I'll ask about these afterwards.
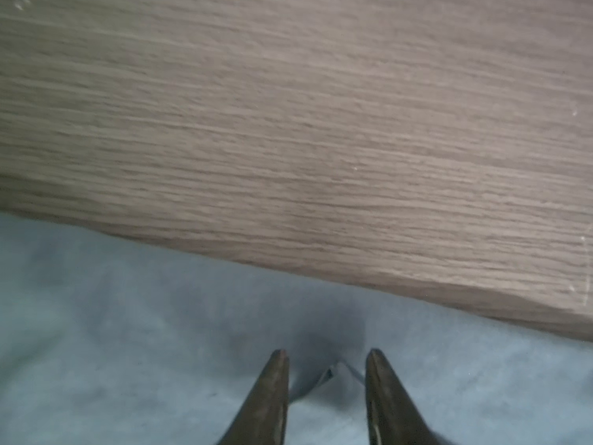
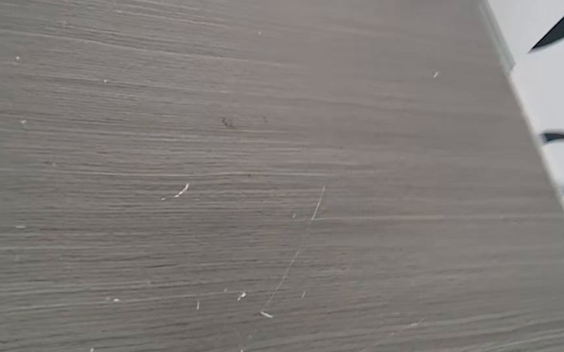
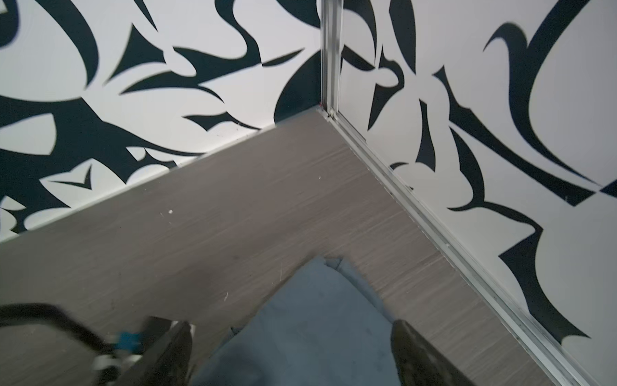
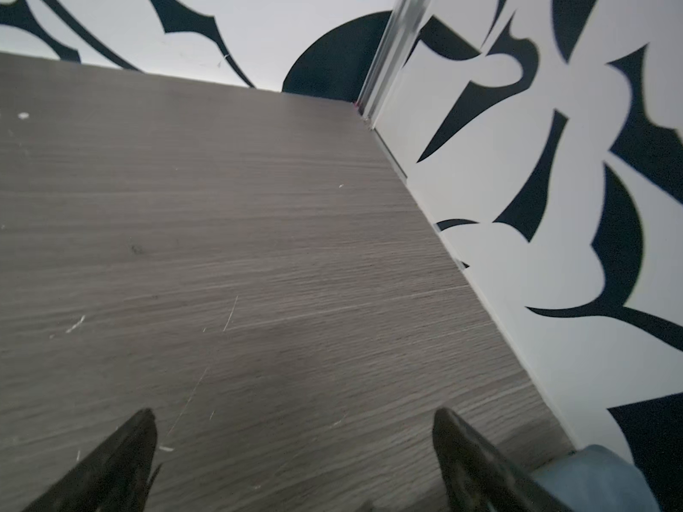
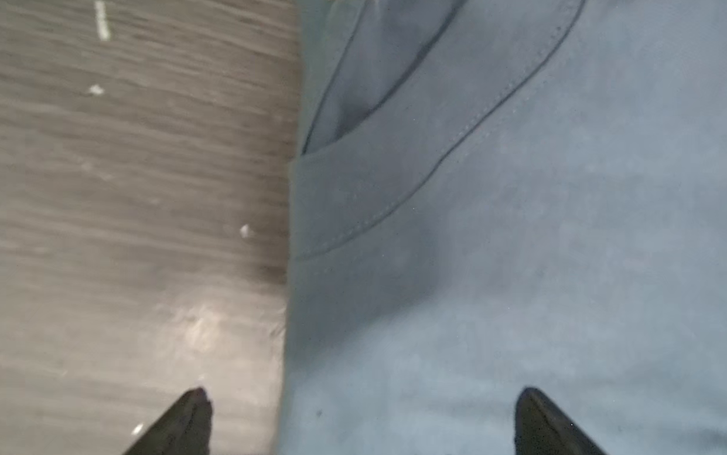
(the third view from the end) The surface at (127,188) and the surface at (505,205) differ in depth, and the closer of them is the surface at (505,205).
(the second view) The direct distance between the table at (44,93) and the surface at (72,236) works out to 94 mm.
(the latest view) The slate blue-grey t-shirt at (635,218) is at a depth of 111 mm.
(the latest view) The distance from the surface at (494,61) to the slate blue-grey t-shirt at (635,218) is 57 mm.
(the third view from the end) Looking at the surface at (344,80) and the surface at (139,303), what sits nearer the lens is the surface at (139,303).
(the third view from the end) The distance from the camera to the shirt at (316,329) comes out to 317 mm.
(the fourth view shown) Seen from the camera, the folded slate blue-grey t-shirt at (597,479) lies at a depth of 196 mm.
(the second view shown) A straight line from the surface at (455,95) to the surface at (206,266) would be 278 mm long.
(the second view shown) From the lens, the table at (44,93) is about 285 mm away.
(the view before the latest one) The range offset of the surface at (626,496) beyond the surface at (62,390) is 65 mm.
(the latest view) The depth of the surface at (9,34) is 102 mm.
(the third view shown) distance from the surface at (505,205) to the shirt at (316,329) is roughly 298 mm
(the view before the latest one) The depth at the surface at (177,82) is 336 mm.
